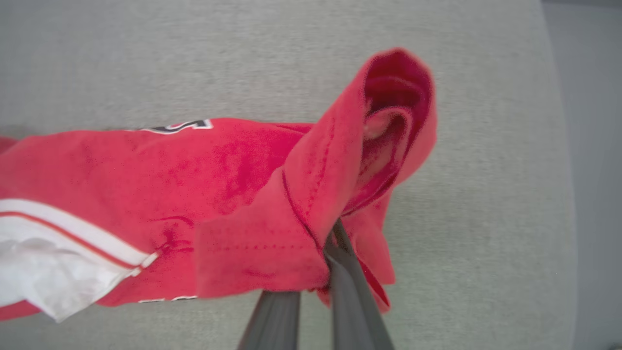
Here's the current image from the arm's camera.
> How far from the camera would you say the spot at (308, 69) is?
20.4 cm
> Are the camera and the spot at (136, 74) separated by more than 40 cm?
no
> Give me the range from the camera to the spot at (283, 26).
21.4 cm
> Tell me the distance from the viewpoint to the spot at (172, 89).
20.2 cm
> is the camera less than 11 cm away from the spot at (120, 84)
no
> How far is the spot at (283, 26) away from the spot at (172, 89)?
11.2 cm
